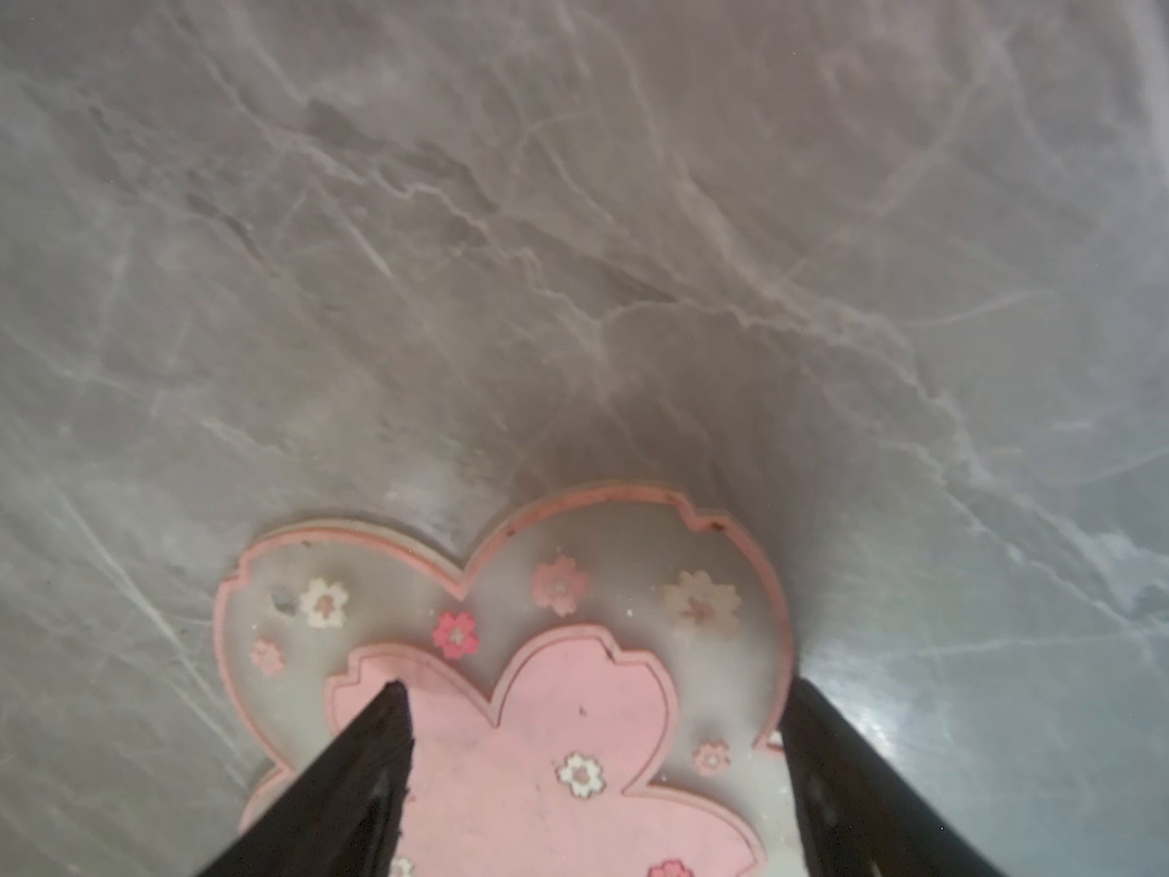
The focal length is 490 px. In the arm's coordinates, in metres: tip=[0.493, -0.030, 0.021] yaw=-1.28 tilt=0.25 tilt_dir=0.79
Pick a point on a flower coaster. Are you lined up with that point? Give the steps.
Flower coaster: pixel (592, 659)
Spot straight below the gripper: (595, 691)
Offset right in the image ≈ 0.000 m
Offset up in the image ≈ 0.007 m
Image right, in the arm's axes = (cos(yaw), sin(yaw)) = (cos(-1.28), sin(-1.28)) = (0.287, -0.958)
Image up, in the arm's axes = (-sin(yaw), cos(yaw)) = (0.958, 0.287)
Move = offset right × image right + offset up × image up = 0.000 × (0.287, -0.958) + 0.007 × (0.958, 0.287) = (0.007, 0.002) m
New position = tip + move = (0.493, -0.030) + (0.007, 0.002) = (0.500, -0.028) m
Distance to move = √(0.007² + 0.002²) = 0.007 m
Lined up (within 0.02 m)? 0.007 < 0.02, so yes
